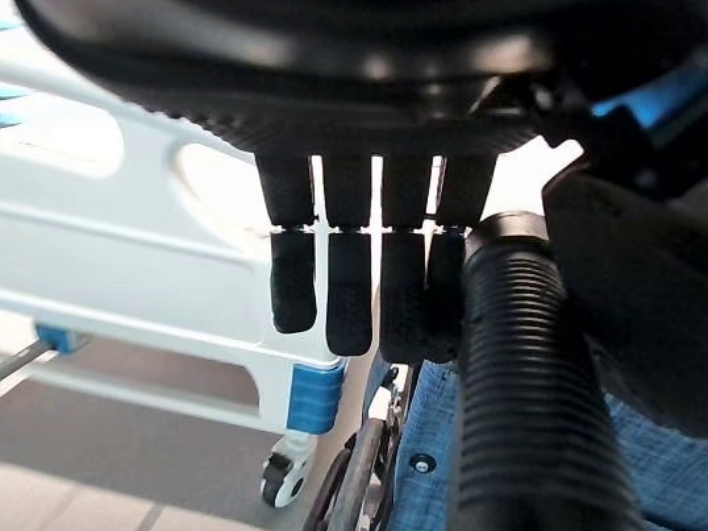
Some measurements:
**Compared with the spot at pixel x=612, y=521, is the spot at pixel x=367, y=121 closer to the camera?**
nope

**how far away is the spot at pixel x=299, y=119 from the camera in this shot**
6.5 cm

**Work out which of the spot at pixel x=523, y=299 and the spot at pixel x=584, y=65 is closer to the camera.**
the spot at pixel x=584, y=65

